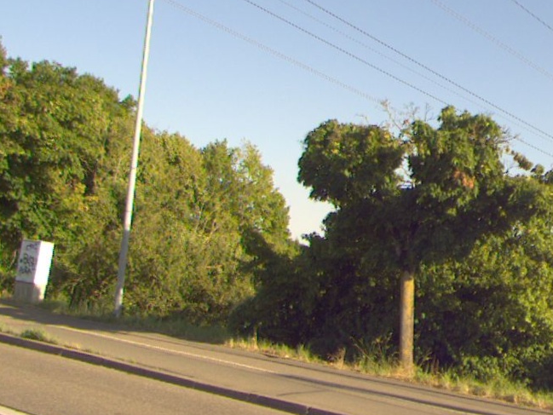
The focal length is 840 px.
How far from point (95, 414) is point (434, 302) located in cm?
781

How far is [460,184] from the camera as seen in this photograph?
1272cm

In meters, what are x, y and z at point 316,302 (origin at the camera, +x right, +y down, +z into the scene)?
(0.81, 1.83, 17.45)

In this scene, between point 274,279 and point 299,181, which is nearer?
point 299,181

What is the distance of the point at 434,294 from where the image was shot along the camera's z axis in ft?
50.1

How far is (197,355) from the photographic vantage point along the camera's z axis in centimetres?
1415

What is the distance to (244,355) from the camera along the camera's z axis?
48.5ft

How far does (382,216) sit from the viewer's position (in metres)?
14.6

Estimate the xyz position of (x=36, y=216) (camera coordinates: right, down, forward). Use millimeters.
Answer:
(-5712, 290, 23136)

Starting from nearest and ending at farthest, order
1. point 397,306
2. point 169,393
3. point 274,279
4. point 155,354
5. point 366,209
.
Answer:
point 169,393 < point 155,354 < point 366,209 < point 397,306 < point 274,279

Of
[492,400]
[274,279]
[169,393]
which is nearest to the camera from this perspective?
[169,393]

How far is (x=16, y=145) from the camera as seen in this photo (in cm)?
2125

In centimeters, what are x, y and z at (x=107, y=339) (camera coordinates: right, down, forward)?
(-281, 222, 1558)

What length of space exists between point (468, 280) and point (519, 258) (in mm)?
2300

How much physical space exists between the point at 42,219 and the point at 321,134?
33.5 ft

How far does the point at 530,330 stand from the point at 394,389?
16.0ft

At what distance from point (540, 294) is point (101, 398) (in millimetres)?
8003

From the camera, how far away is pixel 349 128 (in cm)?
1543

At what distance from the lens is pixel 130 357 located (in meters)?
13.4

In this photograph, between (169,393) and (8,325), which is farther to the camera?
(8,325)

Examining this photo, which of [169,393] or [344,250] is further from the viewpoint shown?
[344,250]

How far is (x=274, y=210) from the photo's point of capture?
194 feet

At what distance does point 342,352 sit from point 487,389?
18.6 ft
